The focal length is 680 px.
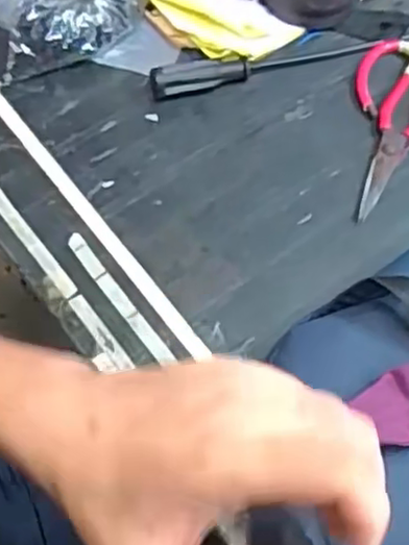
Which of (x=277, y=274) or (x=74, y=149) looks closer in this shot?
(x=277, y=274)

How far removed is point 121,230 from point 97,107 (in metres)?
0.13

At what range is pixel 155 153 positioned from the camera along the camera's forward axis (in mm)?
606

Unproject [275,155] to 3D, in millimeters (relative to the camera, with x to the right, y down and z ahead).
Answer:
(61, -99, 607)

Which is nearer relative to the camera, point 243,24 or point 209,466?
point 209,466

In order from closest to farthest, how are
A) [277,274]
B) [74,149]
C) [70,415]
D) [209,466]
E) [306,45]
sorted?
1. [209,466]
2. [70,415]
3. [277,274]
4. [74,149]
5. [306,45]

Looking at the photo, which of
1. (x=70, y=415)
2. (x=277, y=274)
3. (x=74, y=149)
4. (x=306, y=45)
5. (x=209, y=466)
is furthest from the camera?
(x=306, y=45)

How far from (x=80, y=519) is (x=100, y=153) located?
389mm

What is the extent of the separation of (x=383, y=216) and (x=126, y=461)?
385 millimetres

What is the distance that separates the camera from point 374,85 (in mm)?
634

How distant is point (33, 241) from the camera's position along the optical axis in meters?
0.56

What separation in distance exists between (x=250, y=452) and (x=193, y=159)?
39.4 centimetres

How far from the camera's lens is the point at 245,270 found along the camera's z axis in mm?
552

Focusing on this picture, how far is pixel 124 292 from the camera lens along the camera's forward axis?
0.55 metres

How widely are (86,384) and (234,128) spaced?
37.4 centimetres

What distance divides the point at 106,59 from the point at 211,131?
122mm

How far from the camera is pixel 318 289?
542mm

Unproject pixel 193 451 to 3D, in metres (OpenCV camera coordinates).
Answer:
(-0.004, 0.069, 0.257)

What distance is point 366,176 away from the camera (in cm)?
59.7

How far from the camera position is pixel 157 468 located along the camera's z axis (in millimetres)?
258

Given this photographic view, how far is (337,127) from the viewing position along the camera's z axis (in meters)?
0.62

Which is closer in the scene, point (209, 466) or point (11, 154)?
point (209, 466)

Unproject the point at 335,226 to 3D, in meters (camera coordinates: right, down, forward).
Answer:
(0.108, -0.037, 0.575)
